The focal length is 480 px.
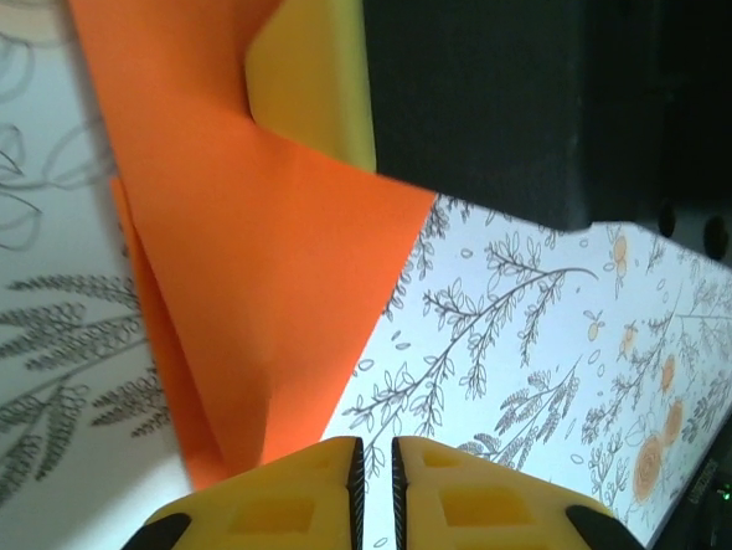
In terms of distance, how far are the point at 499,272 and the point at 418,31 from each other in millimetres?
111

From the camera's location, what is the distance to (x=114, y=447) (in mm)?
93

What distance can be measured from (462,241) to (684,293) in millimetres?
210

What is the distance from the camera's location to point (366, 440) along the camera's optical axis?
134 mm

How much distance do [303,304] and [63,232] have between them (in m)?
0.052

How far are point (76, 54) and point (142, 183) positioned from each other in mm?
24

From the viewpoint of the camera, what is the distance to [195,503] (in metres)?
0.066

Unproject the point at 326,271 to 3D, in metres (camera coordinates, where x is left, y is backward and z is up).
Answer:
(0.010, -0.120, 0.001)

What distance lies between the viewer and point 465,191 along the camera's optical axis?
7.2 centimetres

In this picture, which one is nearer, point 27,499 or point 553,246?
point 27,499

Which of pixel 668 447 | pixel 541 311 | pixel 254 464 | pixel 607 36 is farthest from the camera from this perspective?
pixel 668 447

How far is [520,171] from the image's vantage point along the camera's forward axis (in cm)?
6.5

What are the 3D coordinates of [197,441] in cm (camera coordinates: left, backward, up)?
(3.6, -10.3, -3.6)

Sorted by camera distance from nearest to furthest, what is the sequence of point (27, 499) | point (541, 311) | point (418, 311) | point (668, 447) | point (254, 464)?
point (27, 499)
point (254, 464)
point (418, 311)
point (541, 311)
point (668, 447)

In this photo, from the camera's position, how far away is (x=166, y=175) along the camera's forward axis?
9.4 centimetres

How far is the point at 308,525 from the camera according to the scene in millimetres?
63

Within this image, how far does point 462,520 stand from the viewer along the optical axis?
0.071m

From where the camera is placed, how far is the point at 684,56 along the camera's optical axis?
5.4 centimetres

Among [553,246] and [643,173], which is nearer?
[643,173]

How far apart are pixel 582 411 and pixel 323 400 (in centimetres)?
14.5

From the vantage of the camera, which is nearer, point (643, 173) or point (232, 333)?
point (643, 173)

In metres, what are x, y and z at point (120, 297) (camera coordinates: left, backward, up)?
(0.046, -0.091, -0.004)

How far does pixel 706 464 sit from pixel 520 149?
388mm
